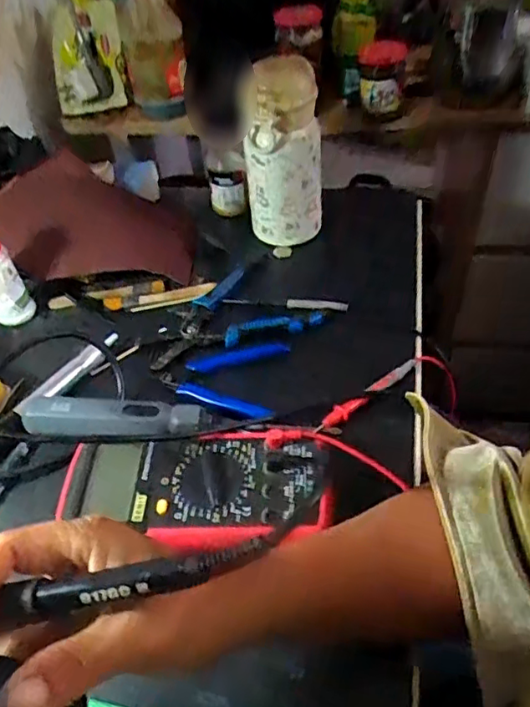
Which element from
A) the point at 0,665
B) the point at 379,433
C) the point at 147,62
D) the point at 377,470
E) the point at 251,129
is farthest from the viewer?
the point at 147,62

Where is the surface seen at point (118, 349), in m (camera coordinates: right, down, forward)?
(-0.140, -0.004, 0.539)

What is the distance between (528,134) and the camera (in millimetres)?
909

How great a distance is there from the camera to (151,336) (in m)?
0.540

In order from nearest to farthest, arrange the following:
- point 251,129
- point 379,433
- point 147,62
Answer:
point 379,433
point 251,129
point 147,62

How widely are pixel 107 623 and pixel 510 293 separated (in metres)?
1.054

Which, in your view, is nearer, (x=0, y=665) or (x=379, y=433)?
(x=0, y=665)

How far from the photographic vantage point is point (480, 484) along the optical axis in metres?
0.336

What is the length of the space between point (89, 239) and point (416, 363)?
16.88 inches

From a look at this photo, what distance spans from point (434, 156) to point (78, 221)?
173.8cm

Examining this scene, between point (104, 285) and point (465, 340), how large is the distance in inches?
32.78

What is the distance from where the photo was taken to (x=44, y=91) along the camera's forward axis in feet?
2.992

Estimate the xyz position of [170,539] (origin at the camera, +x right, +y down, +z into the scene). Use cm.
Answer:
(-6.2, 12.2, 37.1)

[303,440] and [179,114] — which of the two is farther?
[179,114]

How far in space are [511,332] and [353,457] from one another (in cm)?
88.8

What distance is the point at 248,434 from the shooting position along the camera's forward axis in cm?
42.6

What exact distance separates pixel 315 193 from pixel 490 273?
58.8cm

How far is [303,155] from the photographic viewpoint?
22.61 inches

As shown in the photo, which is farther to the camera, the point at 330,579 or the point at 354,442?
the point at 354,442

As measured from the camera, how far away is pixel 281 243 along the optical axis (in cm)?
63.7

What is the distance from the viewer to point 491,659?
312 mm

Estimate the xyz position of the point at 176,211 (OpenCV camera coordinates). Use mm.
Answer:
(-108, -174, 691)

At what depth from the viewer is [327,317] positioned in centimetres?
54.3
